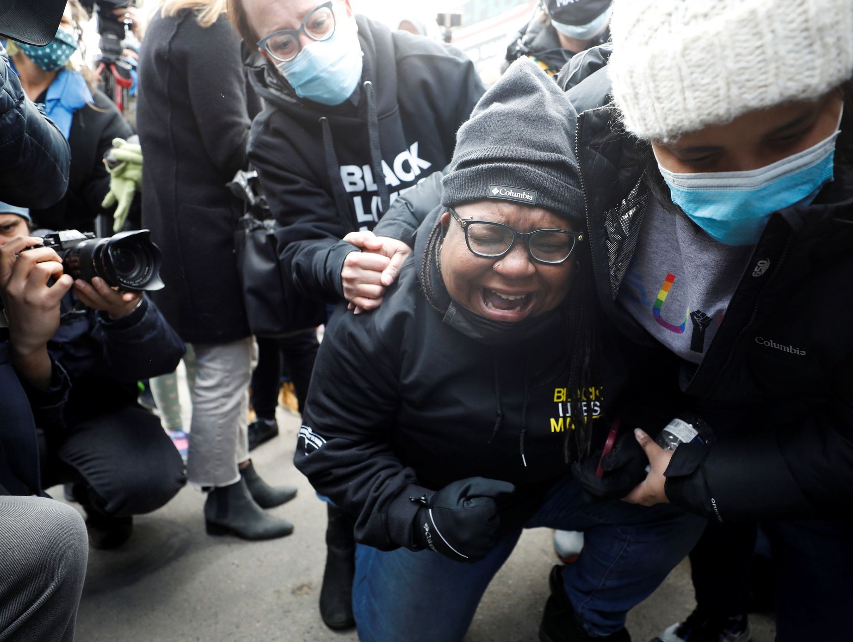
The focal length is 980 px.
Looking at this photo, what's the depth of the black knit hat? 1.14 m
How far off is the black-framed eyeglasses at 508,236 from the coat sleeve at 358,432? 0.34 m
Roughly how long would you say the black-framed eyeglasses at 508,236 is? 0.13 m
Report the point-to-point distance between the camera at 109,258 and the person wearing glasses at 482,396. 0.56 m
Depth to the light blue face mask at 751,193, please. 1.01 m
